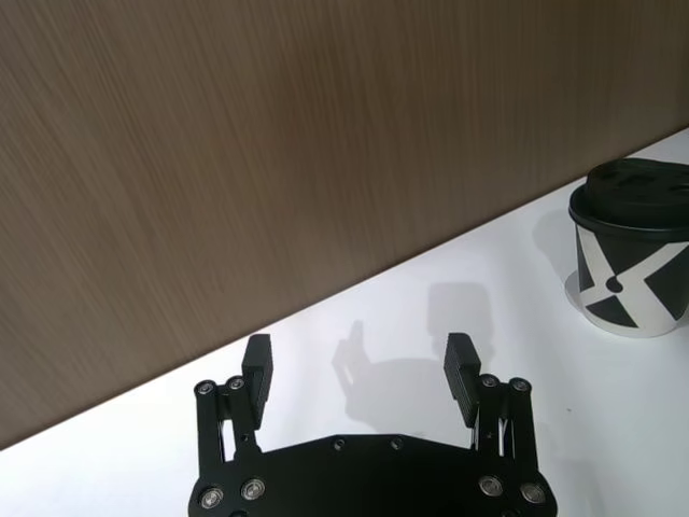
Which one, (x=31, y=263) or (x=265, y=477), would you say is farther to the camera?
(x=31, y=263)

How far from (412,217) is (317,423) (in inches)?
9.40

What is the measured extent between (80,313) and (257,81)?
8.82 inches

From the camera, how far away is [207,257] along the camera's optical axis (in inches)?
13.88

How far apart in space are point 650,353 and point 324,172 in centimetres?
27.6

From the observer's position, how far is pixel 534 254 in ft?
1.29

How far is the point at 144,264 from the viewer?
331 mm

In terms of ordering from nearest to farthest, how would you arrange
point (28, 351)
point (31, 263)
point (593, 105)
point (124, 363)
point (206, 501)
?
point (206, 501) → point (31, 263) → point (28, 351) → point (124, 363) → point (593, 105)

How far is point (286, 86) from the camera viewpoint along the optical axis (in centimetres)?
33.0

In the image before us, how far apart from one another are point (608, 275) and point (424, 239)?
201mm

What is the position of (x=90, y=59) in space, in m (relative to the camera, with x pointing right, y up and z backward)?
(-0.161, 0.128, -0.268)

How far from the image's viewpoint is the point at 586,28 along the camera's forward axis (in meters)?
0.45

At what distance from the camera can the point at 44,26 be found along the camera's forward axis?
0.25 meters

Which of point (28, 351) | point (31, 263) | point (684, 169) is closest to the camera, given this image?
point (684, 169)

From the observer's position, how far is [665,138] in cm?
58.7

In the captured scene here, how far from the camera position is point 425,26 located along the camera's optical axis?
1.204 feet

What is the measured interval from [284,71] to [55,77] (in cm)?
15.2

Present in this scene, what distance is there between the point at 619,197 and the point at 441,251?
192 millimetres

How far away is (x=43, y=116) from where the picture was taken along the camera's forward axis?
0.27 metres

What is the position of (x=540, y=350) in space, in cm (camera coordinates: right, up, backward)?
(13.8, -6.3, -29.5)

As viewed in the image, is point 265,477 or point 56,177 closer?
point 265,477

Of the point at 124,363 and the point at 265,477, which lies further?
the point at 124,363

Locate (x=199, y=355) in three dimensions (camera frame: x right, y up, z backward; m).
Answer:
(-0.131, -0.087, -0.385)
